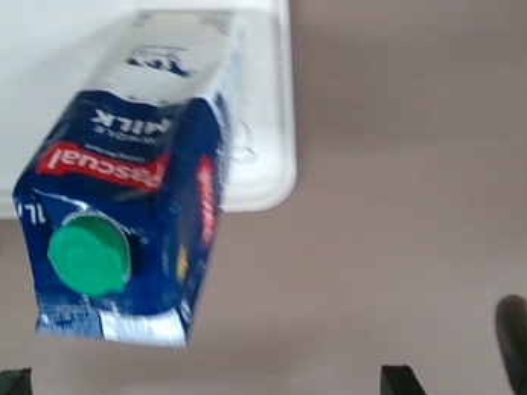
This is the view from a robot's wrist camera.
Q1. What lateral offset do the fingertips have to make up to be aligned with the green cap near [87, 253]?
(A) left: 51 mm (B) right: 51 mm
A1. A

